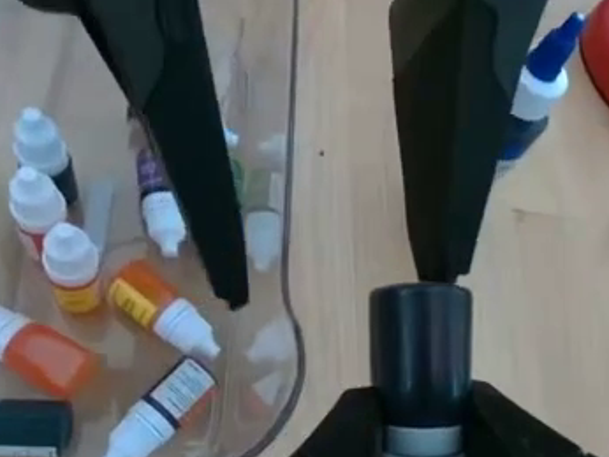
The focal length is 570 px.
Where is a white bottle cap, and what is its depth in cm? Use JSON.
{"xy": [162, 218], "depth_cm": 24.6}
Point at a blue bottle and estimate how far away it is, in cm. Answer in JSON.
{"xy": [542, 85], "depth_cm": 22.7}
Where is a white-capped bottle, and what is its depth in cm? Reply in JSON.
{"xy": [69, 259], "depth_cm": 19.0}
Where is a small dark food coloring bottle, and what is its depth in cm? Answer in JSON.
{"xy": [11, 427], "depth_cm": 19.0}
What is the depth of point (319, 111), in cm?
31.8
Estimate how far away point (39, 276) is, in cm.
23.7
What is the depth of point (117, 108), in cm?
28.0
